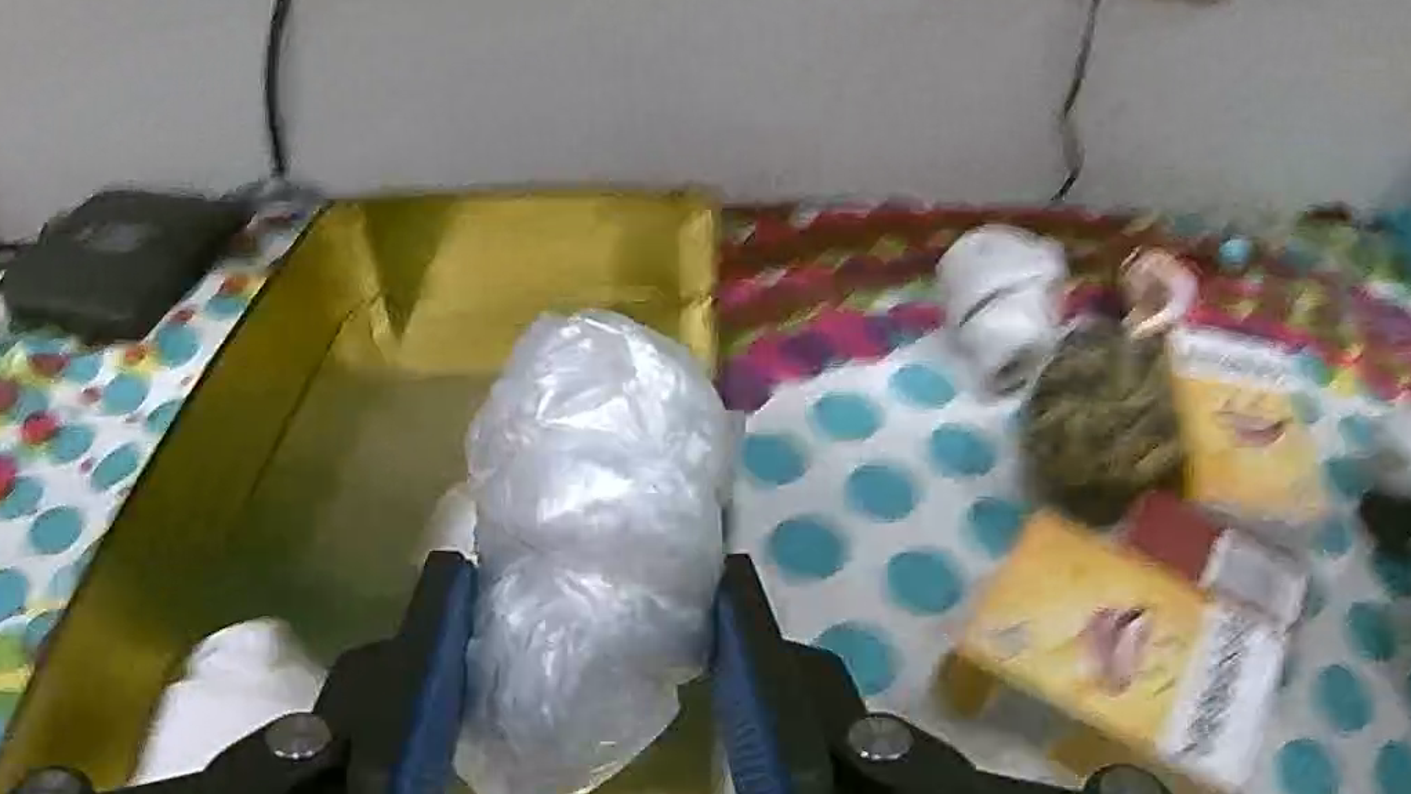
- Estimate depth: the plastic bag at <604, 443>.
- 4.2 inches
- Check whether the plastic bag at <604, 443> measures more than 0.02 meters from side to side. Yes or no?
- Yes
